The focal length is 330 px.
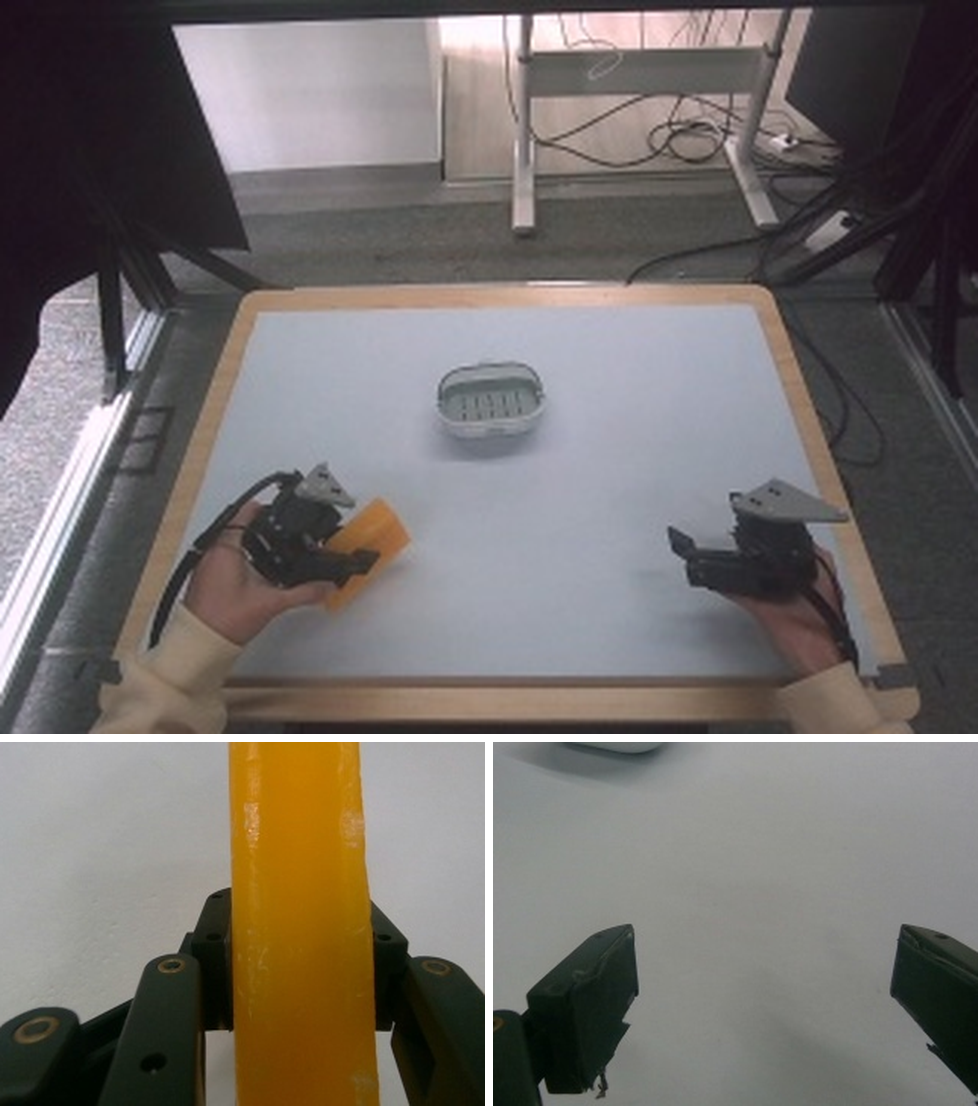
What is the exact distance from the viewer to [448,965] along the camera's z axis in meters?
0.074

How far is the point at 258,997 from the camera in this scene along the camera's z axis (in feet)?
0.241

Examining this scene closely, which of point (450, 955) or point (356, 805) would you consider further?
point (450, 955)

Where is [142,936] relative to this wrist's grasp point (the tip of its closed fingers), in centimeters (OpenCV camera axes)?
(-6.1, 1.1, 5.9)

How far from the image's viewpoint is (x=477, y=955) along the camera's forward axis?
16.5cm

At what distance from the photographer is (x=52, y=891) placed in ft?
0.559

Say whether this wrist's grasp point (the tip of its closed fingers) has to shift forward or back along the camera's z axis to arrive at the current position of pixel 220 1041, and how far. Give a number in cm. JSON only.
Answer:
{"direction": "forward", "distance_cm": 4.7}

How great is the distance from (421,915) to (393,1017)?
0.110m

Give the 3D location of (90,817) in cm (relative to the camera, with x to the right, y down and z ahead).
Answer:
(-8.0, -5.6, 17.9)

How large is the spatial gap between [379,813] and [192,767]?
0.108 m

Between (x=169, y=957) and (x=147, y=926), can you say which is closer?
(x=169, y=957)

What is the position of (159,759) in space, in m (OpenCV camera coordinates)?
(-0.046, -0.091, 0.185)

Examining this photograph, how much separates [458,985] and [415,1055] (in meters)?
0.018

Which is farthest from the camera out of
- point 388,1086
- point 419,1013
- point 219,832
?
point 219,832

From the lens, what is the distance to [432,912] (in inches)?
6.69

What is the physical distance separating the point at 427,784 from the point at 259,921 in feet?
0.564

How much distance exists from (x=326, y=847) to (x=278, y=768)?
0.023 meters

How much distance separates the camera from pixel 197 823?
0.585 feet

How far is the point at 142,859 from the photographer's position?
174 mm

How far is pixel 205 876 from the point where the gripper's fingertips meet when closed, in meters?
0.075

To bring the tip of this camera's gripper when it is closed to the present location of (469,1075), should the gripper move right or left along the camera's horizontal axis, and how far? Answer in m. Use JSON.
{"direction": "right", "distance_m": 0.023}

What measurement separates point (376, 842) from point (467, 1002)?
0.438ft

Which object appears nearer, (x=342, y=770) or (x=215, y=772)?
(x=342, y=770)

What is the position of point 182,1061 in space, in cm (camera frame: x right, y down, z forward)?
(-0.9, 2.2, 5.3)

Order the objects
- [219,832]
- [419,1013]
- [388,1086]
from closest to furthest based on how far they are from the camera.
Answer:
[419,1013] → [388,1086] → [219,832]

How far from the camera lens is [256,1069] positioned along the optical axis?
7.2 centimetres

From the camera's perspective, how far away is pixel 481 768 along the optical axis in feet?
0.616
